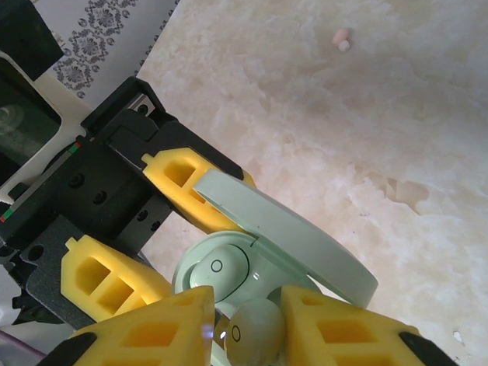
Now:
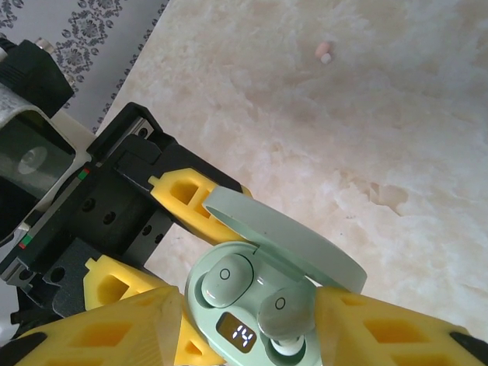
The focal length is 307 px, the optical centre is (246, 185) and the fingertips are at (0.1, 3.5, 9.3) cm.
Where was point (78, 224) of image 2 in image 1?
[65, 201]
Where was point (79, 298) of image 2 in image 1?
[55, 279]
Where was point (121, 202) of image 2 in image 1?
[114, 182]
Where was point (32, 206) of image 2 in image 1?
[12, 173]
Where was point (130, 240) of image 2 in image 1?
[123, 224]
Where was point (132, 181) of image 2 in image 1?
[124, 158]
